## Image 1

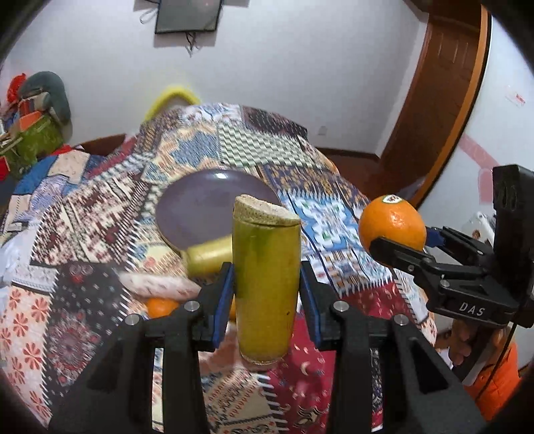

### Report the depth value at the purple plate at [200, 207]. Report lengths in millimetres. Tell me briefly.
About 314 millimeters.

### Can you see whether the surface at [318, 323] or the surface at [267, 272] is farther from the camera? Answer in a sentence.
The surface at [267, 272], it's more distant.

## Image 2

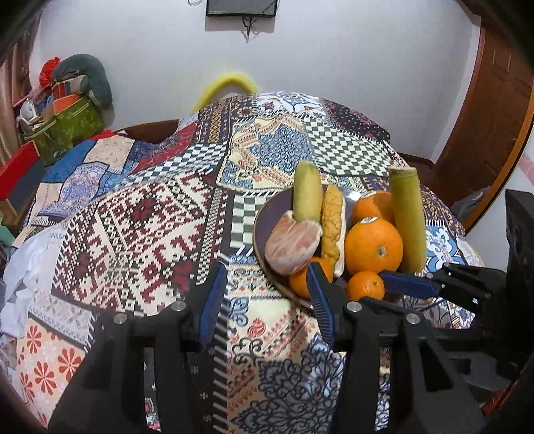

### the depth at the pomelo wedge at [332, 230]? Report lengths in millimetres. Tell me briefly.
Looks like 180 millimeters.

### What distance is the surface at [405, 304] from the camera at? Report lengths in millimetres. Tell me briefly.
About 172 millimeters from the camera.

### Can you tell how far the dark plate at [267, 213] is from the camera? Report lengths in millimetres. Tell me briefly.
Close to 236 millimeters.

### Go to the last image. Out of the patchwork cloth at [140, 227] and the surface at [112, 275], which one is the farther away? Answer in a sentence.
It's the patchwork cloth at [140, 227].

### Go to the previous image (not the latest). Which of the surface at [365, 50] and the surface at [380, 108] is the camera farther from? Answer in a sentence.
The surface at [380, 108] is deeper.

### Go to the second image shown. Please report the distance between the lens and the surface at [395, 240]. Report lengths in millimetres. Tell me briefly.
Estimated at 162 millimeters.

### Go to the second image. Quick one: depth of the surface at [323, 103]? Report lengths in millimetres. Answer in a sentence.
That's 529 millimeters.

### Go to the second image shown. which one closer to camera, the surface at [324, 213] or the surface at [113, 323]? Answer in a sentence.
The surface at [113, 323] is nearer.

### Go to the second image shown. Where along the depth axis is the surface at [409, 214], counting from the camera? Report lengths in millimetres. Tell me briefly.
164 millimeters from the camera.

